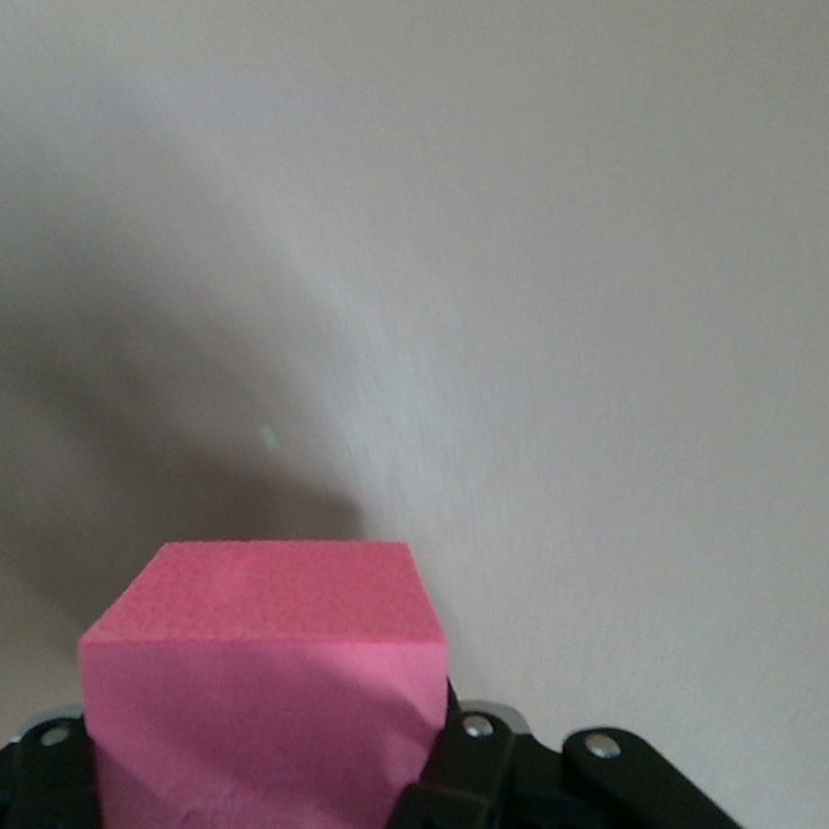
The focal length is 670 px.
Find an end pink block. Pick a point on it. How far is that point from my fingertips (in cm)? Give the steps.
Where the fingertips would meet: pixel (284, 660), depth ≈ 16.4 cm
End pink block: pixel (265, 677), depth ≈ 10.8 cm
Ahead = object depth - fingertip depth = 10.8 - 16.4 = -5.6 cm
Right of the fingertips ≈ 0.0 cm
Down from the fingertips ≈ -1.8 cm
Straight-line distance = √(ahead² + right² + down²) = √((-5.6)² + 0.0² + (-1.8)²) = 5.9 cm
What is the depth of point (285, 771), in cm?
11.0
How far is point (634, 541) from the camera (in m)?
0.20
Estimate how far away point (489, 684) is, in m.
0.20
